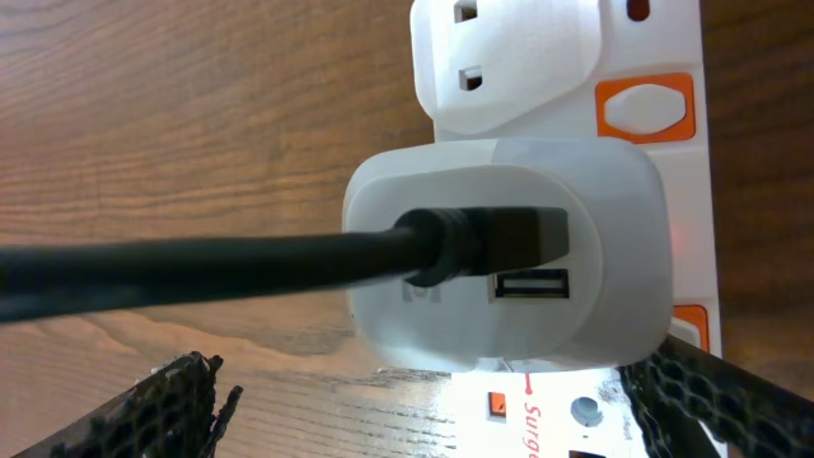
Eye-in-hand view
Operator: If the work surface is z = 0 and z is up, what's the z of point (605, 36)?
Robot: It's 1.1 inches up.
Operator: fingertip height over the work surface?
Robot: The tips are 2.1 inches up.
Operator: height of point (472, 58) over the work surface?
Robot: It's 1.2 inches up.
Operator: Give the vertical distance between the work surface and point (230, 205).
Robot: Its height is 0.0 inches.
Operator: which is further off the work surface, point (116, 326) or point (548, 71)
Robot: It's point (548, 71).
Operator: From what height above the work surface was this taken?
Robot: The camera is at 5.3 inches.
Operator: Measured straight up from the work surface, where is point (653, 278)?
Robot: It's 2.1 inches up.
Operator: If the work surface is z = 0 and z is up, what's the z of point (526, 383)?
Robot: It's 1.0 inches up.
